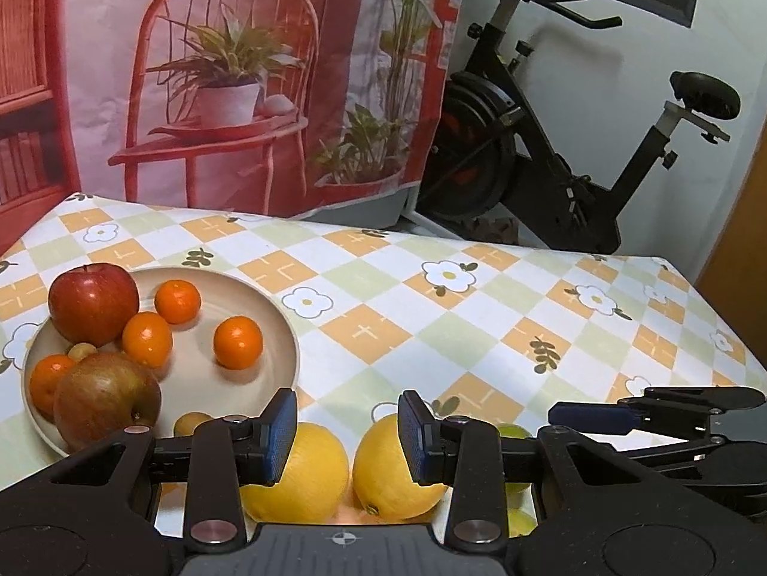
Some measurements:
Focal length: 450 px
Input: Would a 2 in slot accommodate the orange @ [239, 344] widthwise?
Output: yep
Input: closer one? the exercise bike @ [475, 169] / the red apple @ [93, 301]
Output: The red apple, I think.
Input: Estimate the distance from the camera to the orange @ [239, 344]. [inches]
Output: About 11.5 in.
